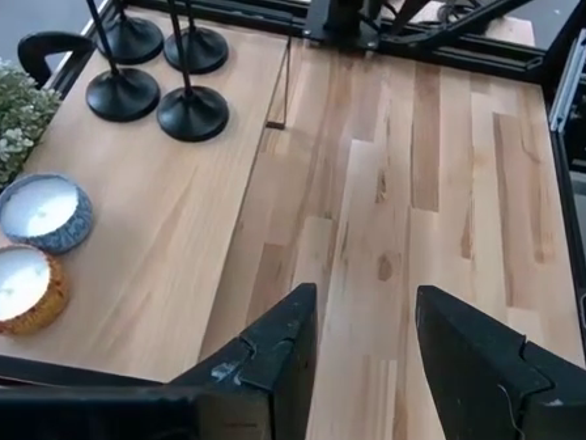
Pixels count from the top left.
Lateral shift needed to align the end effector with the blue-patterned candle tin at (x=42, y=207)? Left 23.1 centimetres.
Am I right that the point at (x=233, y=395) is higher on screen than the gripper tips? No.
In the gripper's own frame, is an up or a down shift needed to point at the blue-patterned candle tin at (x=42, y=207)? Down.
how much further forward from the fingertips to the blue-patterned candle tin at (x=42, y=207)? 21.1 centimetres.
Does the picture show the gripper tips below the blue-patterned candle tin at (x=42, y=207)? Yes.
